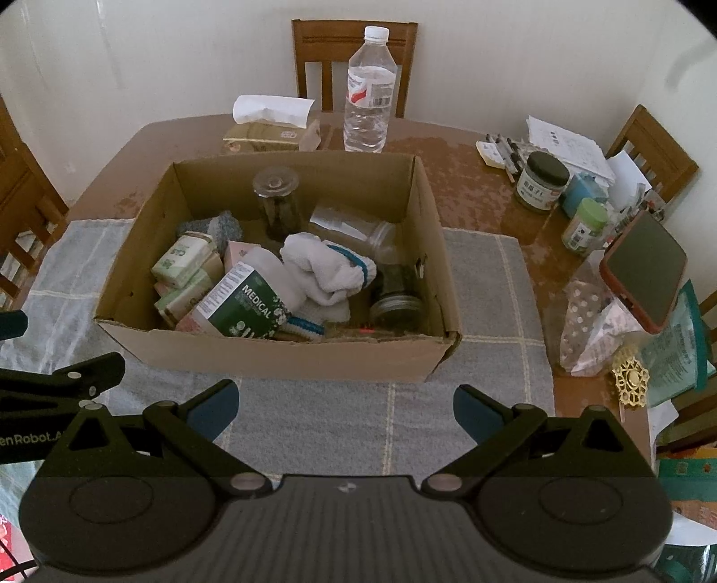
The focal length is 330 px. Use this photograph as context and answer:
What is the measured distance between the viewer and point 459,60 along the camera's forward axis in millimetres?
817

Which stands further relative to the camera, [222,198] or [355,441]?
[222,198]

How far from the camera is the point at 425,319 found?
0.300 m

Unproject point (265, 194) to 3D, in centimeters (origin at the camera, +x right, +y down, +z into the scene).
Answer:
(-8.0, -11.3, 31.3)

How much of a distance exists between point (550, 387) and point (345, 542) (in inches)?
13.41

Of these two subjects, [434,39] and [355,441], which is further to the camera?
[434,39]

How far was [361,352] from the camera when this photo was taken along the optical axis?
22.8 cm

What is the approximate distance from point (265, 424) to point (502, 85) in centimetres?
119.6

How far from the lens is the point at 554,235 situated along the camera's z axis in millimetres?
423

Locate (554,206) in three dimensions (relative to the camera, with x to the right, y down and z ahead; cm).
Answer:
(34.9, -17.1, 46.1)

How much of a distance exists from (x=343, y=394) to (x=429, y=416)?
82 millimetres

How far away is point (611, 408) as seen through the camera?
0.285 m

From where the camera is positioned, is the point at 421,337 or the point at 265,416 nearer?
the point at 421,337

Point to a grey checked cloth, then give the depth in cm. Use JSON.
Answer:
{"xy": [489, 287], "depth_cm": 36.5}

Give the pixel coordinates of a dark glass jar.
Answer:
(277, 202)

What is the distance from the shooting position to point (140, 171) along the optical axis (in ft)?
1.620

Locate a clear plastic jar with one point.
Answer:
(354, 229)

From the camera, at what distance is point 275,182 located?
31.9 centimetres

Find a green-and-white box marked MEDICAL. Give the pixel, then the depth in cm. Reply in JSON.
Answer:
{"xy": [244, 305], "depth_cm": 24.8}

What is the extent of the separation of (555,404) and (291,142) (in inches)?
18.48

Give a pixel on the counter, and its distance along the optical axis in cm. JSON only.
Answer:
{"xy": [471, 180], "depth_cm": 47.8}

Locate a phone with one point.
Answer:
(645,269)

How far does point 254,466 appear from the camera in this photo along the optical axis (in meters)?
0.263
